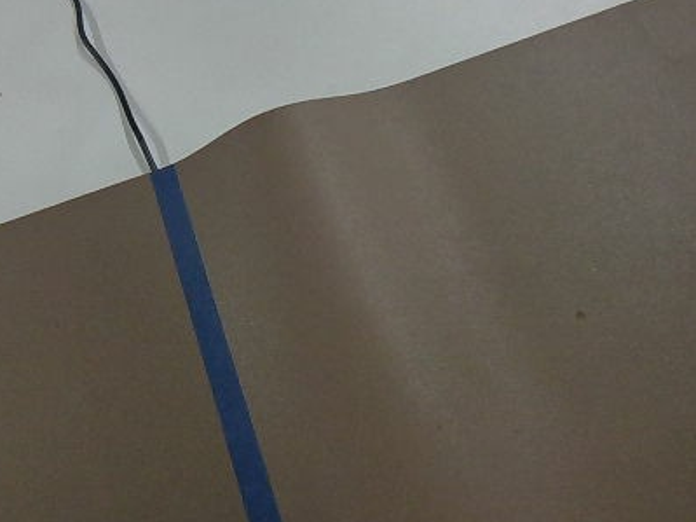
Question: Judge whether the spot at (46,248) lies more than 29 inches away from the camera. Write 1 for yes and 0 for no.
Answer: 0

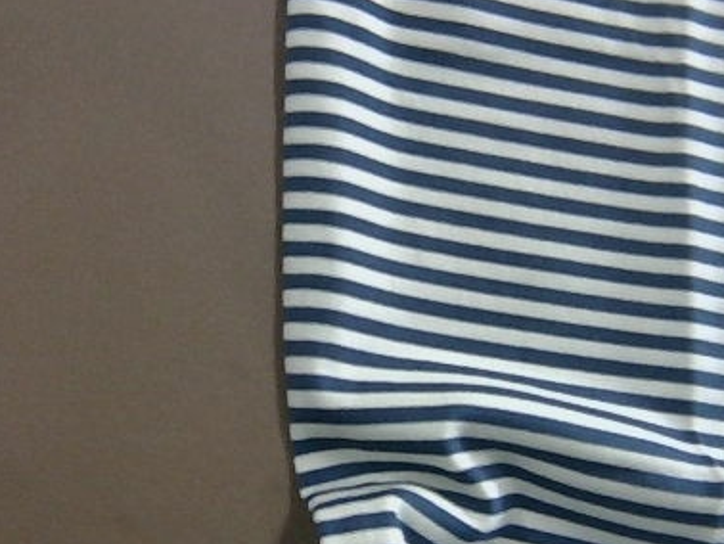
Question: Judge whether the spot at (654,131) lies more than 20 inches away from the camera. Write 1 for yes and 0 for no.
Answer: 0

